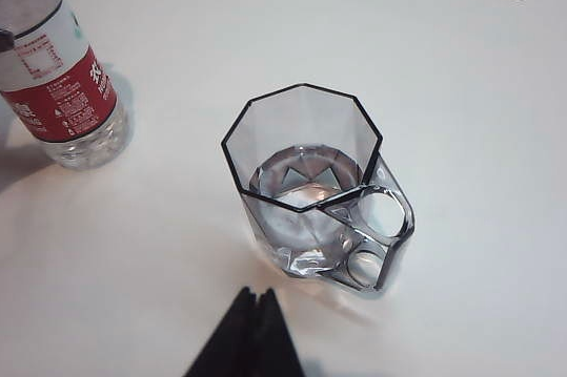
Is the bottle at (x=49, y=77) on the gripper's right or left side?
Left
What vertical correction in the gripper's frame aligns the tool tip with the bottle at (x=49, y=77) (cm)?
4.7 cm down
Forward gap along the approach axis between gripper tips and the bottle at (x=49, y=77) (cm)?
19.9 cm
